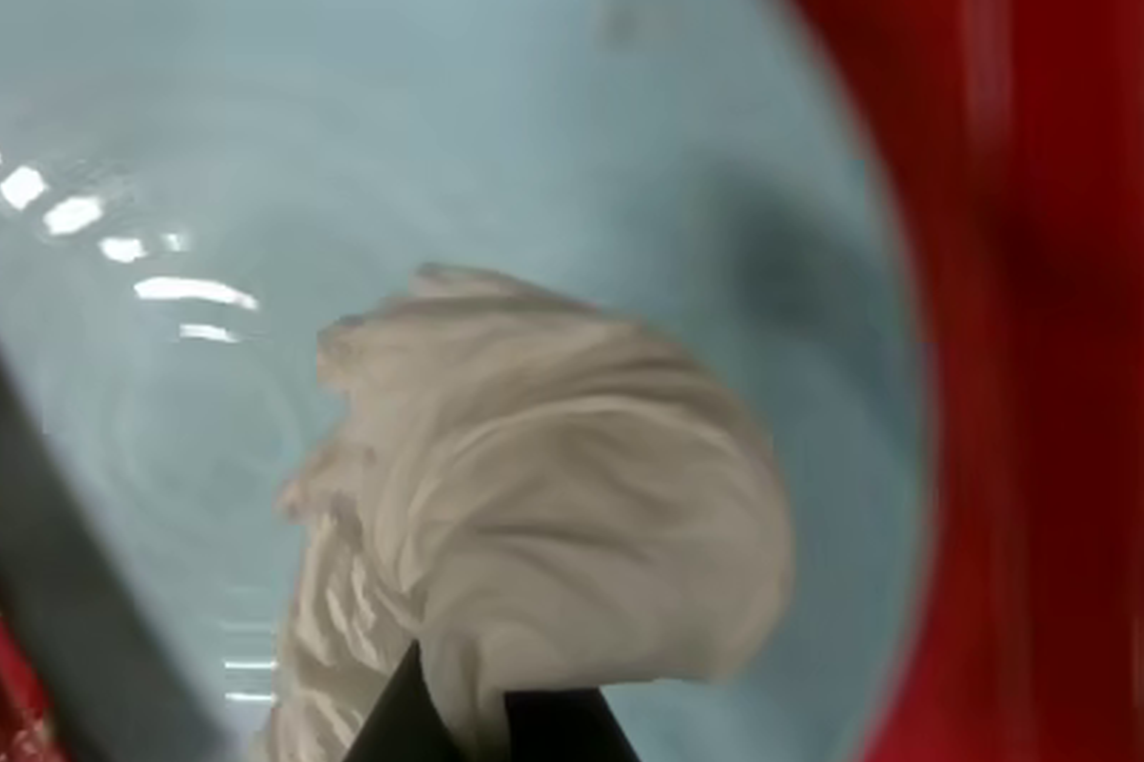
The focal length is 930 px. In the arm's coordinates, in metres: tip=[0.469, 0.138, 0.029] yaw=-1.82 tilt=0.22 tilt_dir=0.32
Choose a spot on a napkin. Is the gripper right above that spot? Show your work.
Napkin: pixel (543, 506)
Where the gripper would land: (523, 488)
Gap right in the image ≈ 0.005 m
Gap up in the image ≈ 0.009 m
Image right, in the arm's axes = (cos(yaw), sin(yaw)) = (cos(-1.82), sin(-1.82)) = (-0.247, -0.969)
Image up, in the arm's axes = (-sin(yaw), cos(yaw)) = (0.969, -0.247)
Move = gap right · image right + gap up · image up = 0.005 · (-0.247, -0.969) + 0.009 · (0.969, -0.247) = (0.007, -0.007) m
Target = tip + move = (0.469, 0.138) + (0.007, -0.007) = (0.476, 0.131) m
Length of the move = √(0.007² + (-0.007)²) = 0.010 m
Lined up (within 0.02 m)? 0.010 < 0.02, so yes
